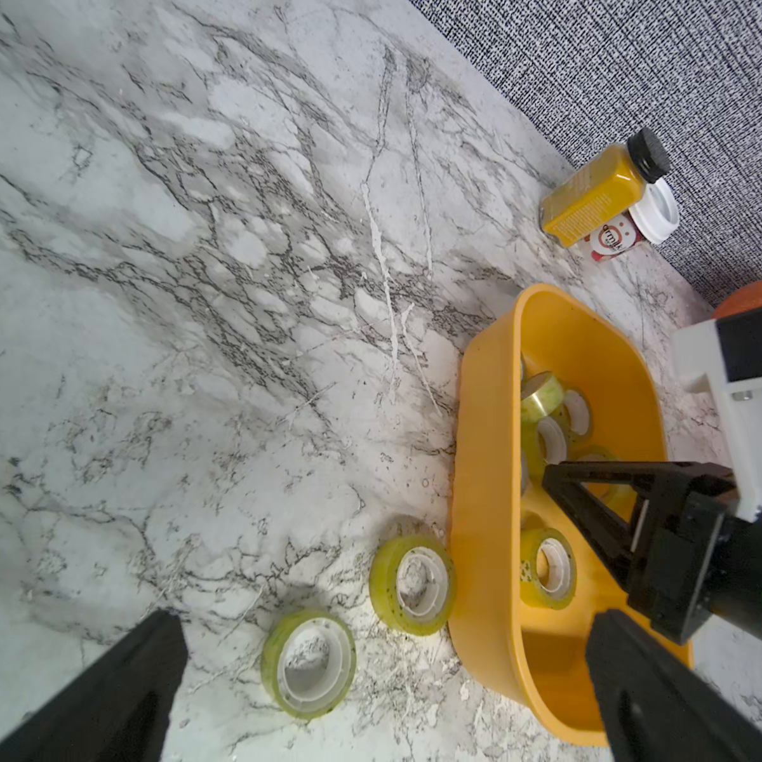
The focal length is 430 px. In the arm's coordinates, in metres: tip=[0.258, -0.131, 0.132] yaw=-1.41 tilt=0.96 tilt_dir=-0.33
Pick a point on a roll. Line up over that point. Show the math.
Roll: at (413, 583)
Going straight down, the gripper lands at: (227, 590)
Error right in the picture ≈ 0.102 m
Error up in the picture ≈ -0.001 m
Picture right, in the arm's axes = (cos(yaw), sin(yaw)) = (cos(-1.41), sin(-1.41)) = (0.160, -0.987)
Picture up, in the arm's axes = (-sin(yaw), cos(yaw)) = (0.987, 0.160)
Move = error right · picture right + error up · picture up = 0.102 · (0.160, -0.987) + (-0.001) · (0.987, 0.160) = (0.015, -0.101) m
Goal = tip + move = (0.258, -0.131) + (0.015, -0.101) = (0.273, -0.232) m
Distance to move = √(0.015² + (-0.101)²) = 0.102 m
Lined up to begin with (within 0.02 m)? 0.102 ≥ 0.02, so no
